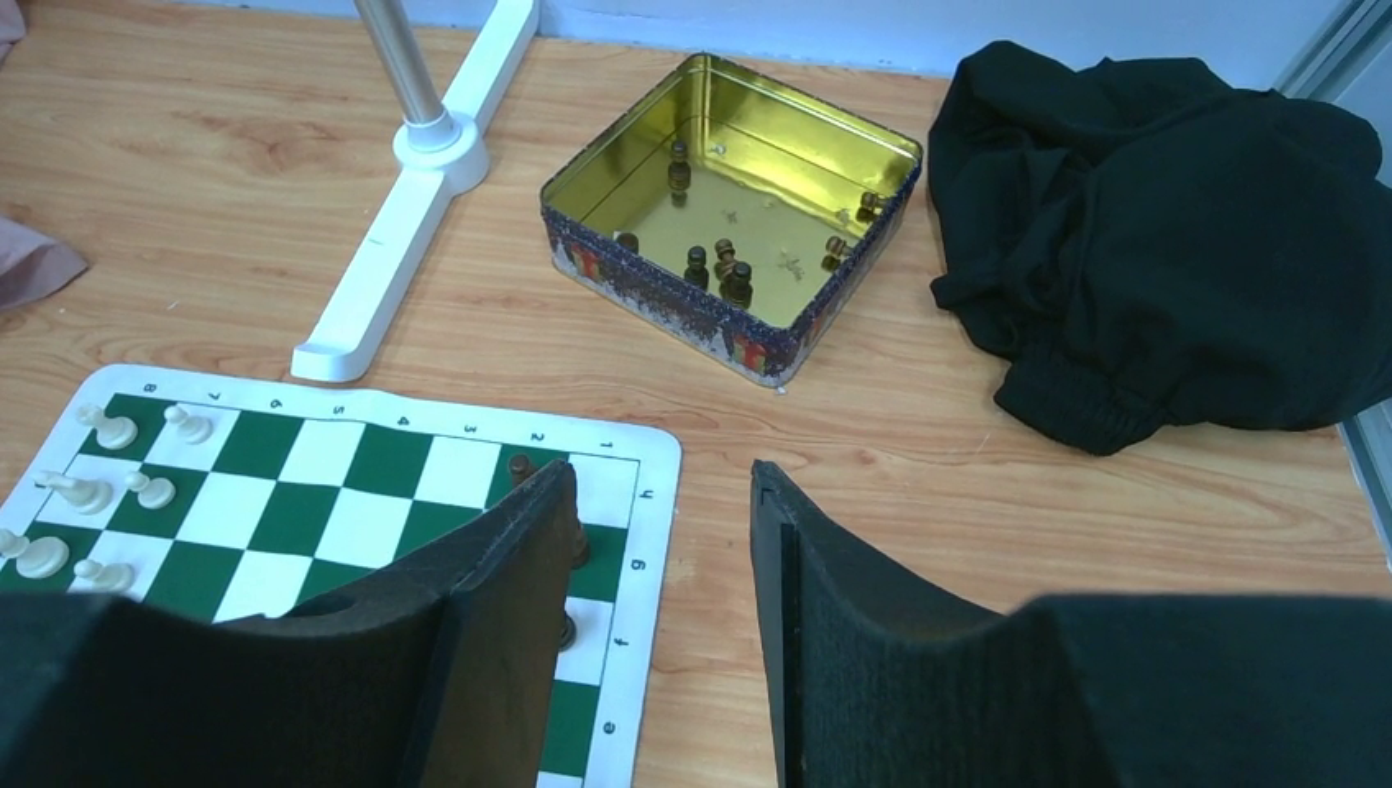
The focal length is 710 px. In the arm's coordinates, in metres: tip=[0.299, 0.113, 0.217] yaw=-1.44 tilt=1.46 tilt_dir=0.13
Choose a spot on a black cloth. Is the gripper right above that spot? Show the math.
Black cloth: pixel (1149, 214)
Spot straight below the gripper: (672, 684)
Error right in the image ≈ 0.221 m
Error up in the image ≈ 0.186 m
Image right, in the arm's axes = (cos(yaw), sin(yaw)) = (cos(-1.44), sin(-1.44)) = (0.130, -0.991)
Image up, in the arm's axes = (-sin(yaw), cos(yaw)) = (0.991, 0.130)
Move = error right * image right + error up * image up = 0.221 * (0.130, -0.991) + 0.186 * (0.991, 0.130) = (0.213, -0.195) m
Goal = tip + move = (0.299, 0.113) + (0.213, -0.195) = (0.512, -0.082) m
Distance to move = sqrt(0.213^2 + (-0.195)^2) = 0.289 m
Lined up (within 0.02 m)? 0.289 >= 0.02, so no
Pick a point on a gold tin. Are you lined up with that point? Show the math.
Gold tin: pixel (657, 304)
Spot straight below the gripper: (672, 684)
Error right in the image ≈ -0.012 m
Error up in the image ≈ 0.193 m
Image right, in the arm's axes = (cos(yaw), sin(yaw)) = (cos(-1.44), sin(-1.44)) = (0.130, -0.991)
Image up, in the arm's axes = (-sin(yaw), cos(yaw)) = (0.991, 0.130)
Move = error right * image right + error up * image up = -0.012 * (0.130, -0.991) + 0.193 * (0.991, 0.130) = (0.190, 0.037) m
Goal = tip + move = (0.299, 0.113) + (0.190, 0.037) = (0.489, 0.150) m
Distance to move = sqrt(0.190^2 + 0.037^2) = 0.194 m
Lined up (within 0.02 m)? 0.194 >= 0.02, so no
